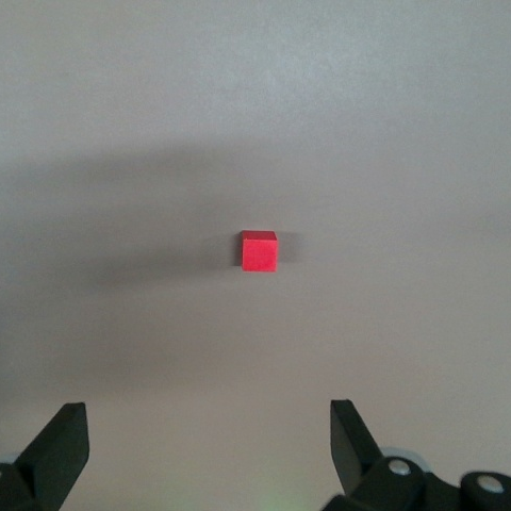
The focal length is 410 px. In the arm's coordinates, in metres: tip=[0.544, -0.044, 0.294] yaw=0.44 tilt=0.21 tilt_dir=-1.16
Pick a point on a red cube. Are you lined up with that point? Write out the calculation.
Red cube: pixel (259, 258)
Spot straight below the gripper: (224, 223)
Offset right in the picture ≈ 0.036 m
Offset up in the picture ≈ -0.030 m
Picture right, in the arm's axes = (cos(yaw), sin(yaw)) = (cos(0.44), sin(0.44)) = (0.905, 0.426)
Picture up, in the arm's axes = (-sin(yaw), cos(yaw)) = (-0.426, 0.905)
Move = offset right · picture right + offset up · picture up = 0.036 · (0.905, 0.426) + (-0.030) · (-0.426, 0.905) = (0.045, -0.012) m
Target = tip + move = (0.544, -0.044) + (0.045, -0.012) = (0.589, -0.056) m
Distance to move = √(0.045² + (-0.012)²) = 0.047 m
Lined up (within 0.02 m)? 0.047 ≥ 0.02, so no
